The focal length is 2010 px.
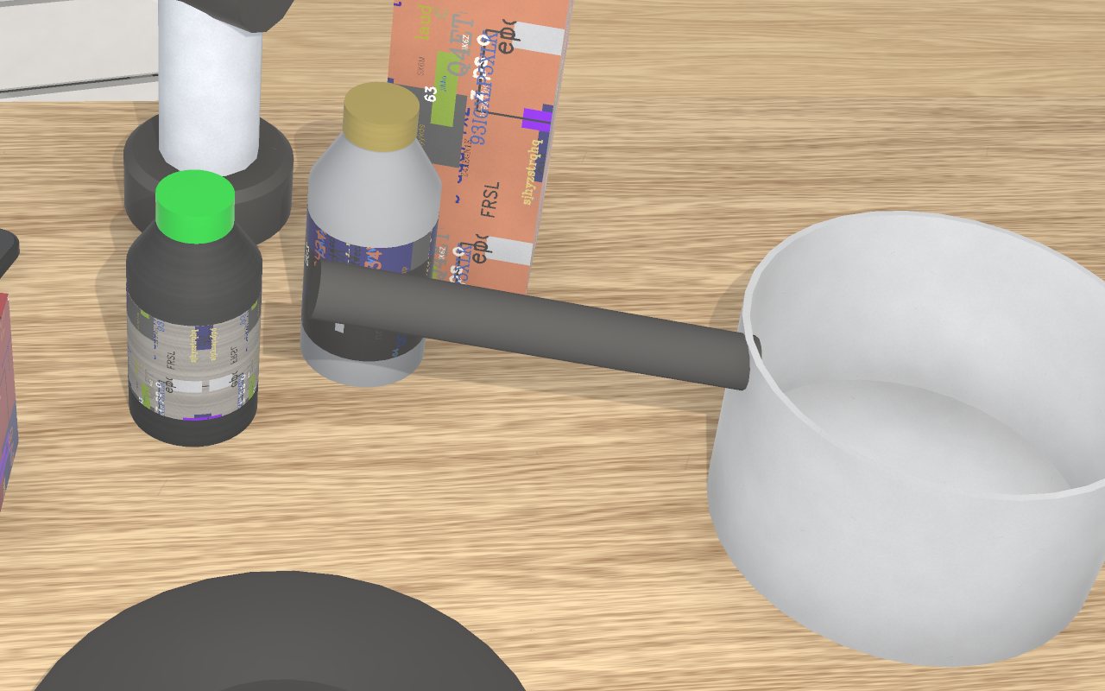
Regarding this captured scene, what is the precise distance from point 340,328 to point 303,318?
1.03 inches

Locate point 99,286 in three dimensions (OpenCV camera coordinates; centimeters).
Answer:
(-20.1, -2.6, 89.1)

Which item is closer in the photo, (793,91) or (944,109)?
(944,109)

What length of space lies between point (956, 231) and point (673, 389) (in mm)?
140

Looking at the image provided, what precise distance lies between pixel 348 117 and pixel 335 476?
14.6 centimetres

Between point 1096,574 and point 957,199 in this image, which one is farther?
point 957,199

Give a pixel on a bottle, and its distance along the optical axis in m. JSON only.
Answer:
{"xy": [193, 315], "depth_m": 0.777}

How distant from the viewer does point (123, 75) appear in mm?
2025

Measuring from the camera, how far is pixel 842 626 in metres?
0.78

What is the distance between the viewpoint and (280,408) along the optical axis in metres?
0.85

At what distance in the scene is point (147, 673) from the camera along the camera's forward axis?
2.358 feet

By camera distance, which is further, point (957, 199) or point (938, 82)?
point (938, 82)

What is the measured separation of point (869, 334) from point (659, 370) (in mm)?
159

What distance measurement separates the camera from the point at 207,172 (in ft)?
2.56

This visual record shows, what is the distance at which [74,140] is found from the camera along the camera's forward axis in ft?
3.18

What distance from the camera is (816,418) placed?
87.7 cm

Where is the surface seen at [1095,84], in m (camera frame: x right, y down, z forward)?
(0.666, -0.320, 2.466)

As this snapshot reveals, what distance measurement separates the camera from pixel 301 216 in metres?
0.95
